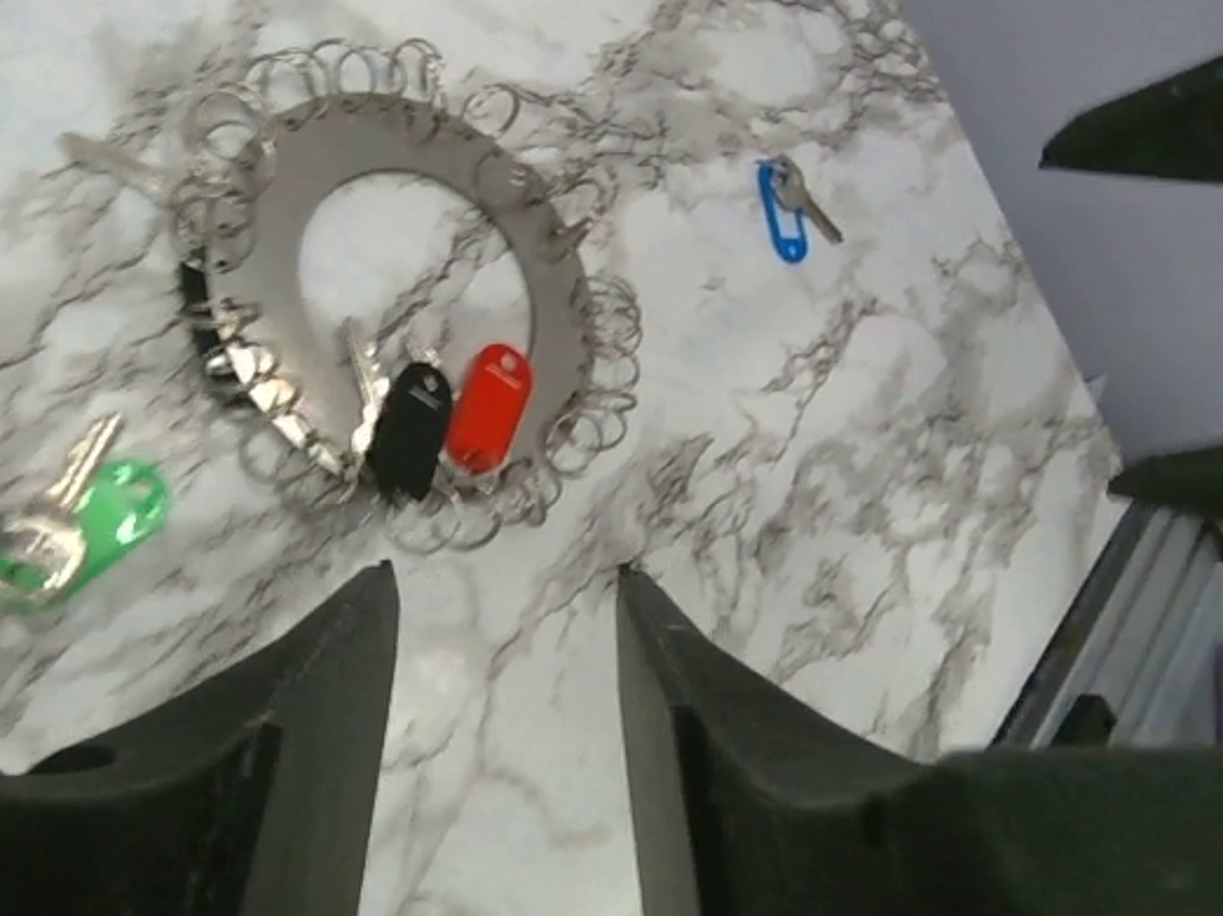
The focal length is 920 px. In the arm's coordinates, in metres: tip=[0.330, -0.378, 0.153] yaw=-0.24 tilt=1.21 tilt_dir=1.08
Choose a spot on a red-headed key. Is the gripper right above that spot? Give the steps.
Red-headed key: at (500, 383)
Where the gripper would land: (259, 647)
Error right in the image ≈ 0.069 m
Error up in the image ≈ 0.089 m
Image right, in the arm's axes = (cos(yaw), sin(yaw)) = (cos(-0.24), sin(-0.24)) = (0.971, -0.238)
Image up, in the arm's axes = (-sin(yaw), cos(yaw)) = (0.238, 0.971)
Move = error right · image right + error up · image up = 0.069 · (0.971, -0.238) + 0.089 · (0.238, 0.971) = (0.088, 0.070) m
Target = tip + move = (0.330, -0.378) + (0.088, 0.070) = (0.418, -0.308) m
Length of the move = √(0.088² + 0.070²) = 0.112 m
Lined up (within 0.02 m)? 0.112 ≥ 0.02, so no
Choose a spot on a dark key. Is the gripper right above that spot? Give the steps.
Dark key: at (415, 408)
Where the gripper would land: (259, 647)
Error right in the image ≈ 0.039 m
Error up in the image ≈ 0.073 m
Image right, in the arm's axes = (cos(yaw), sin(yaw)) = (cos(-0.24), sin(-0.24)) = (0.971, -0.238)
Image up, in the arm's axes = (-sin(yaw), cos(yaw)) = (0.238, 0.971)
Move = error right · image right + error up · image up = 0.039 · (0.971, -0.238) + 0.073 · (0.238, 0.971) = (0.055, 0.062) m
Target = tip + move = (0.330, -0.378) + (0.055, 0.062) = (0.385, -0.316) m
Length of the move = √(0.055² + 0.062²) = 0.083 m
Lined up (within 0.02 m)? 0.083 ≥ 0.02, so no
